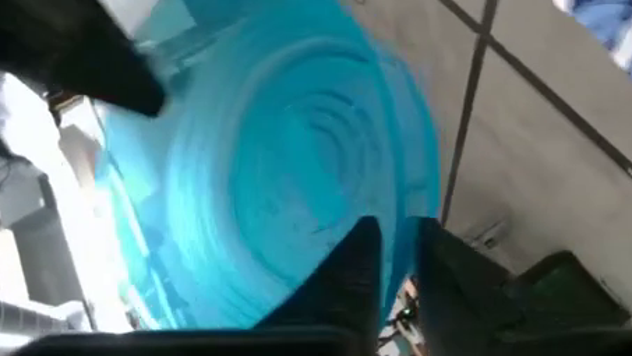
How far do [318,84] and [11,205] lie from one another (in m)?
3.221

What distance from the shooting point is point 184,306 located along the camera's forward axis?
154 millimetres

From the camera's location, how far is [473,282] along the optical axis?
0.232 ft

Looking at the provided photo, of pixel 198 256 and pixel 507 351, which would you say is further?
pixel 198 256

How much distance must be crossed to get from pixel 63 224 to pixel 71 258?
223mm

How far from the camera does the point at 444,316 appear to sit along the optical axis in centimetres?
7.8

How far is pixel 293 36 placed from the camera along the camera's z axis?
14.3cm

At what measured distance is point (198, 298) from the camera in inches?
6.08

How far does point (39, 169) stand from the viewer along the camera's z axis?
293.5cm

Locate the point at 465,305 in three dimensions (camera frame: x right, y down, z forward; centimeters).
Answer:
(2.2, 1.9, 6.7)

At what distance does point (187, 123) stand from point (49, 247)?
3.075 metres

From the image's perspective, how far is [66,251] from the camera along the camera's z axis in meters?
2.816

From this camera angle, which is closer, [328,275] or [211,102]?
[328,275]

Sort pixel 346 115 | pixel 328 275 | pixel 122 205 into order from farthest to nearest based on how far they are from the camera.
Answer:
1. pixel 122 205
2. pixel 346 115
3. pixel 328 275

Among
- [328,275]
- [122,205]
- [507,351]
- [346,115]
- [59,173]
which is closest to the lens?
[507,351]

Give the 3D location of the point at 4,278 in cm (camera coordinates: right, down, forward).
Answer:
(-171.9, 55.5, 267.1)

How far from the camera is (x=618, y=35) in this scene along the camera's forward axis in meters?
0.124

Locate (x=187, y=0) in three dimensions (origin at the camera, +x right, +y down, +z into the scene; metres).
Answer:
(-0.044, -0.061, 0.156)

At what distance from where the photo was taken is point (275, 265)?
150 millimetres

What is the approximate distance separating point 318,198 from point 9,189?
10.669 feet

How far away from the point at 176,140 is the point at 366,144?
0.219 ft
